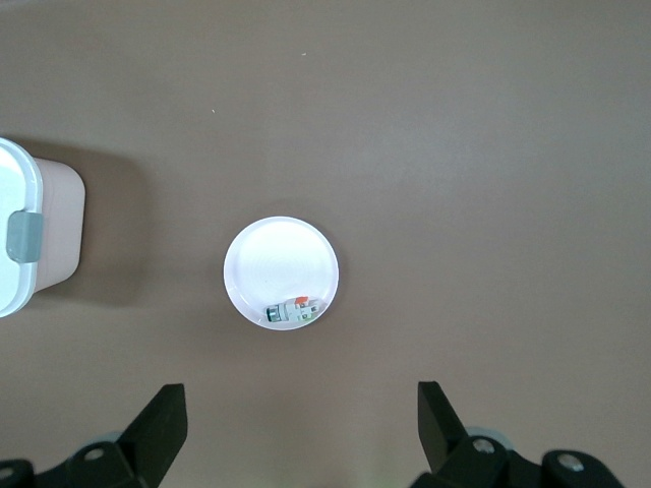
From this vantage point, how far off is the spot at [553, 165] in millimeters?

615 mm

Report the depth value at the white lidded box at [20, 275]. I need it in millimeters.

501 mm

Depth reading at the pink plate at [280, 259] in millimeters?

637 mm

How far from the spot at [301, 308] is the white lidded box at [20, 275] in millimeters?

380 mm

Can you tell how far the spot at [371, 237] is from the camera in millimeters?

636 mm

